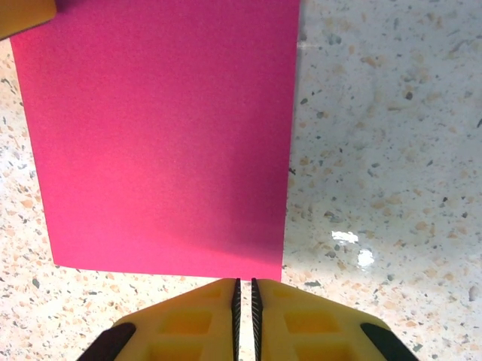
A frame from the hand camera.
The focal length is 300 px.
Input: Along the gripper's pointing direction, would the pink paper located at <158, 101> lie beyond a 20 millimeters advance? (Y/N)
Output: Y
Input: Does the pink paper located at <158, 101> lie on the left-hand or right-hand side of the gripper?
Output: left
